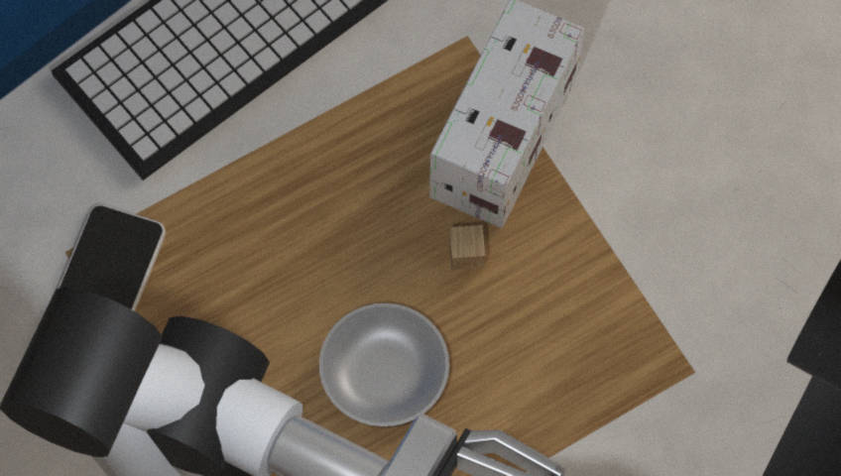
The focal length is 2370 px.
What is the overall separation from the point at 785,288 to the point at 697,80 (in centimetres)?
20.5

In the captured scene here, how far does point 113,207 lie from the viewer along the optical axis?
2022mm

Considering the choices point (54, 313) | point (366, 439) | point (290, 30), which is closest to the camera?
point (54, 313)

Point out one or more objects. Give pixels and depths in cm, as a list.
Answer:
- cube [466,247]: 198.7 cm
- bowl [384,364]: 197.3 cm

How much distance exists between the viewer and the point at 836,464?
4.500ft

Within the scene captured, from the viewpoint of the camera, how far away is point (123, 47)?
206.8 centimetres

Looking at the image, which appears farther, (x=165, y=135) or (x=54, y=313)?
(x=165, y=135)

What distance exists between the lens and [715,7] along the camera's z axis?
6.902 ft

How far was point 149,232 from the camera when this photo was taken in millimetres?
2012

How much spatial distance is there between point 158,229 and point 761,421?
531 mm

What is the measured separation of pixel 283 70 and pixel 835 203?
1.608 feet

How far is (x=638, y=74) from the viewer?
6.820 feet

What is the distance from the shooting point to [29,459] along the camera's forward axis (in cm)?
194.6

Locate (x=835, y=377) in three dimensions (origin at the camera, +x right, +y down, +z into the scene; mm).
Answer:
(220, 74, 1259)

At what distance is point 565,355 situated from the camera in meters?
1.981

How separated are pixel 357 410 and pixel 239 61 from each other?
332 millimetres

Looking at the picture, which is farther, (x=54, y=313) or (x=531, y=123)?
(x=531, y=123)

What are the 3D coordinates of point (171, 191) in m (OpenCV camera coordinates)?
(-0.214, -0.040, 2.035)
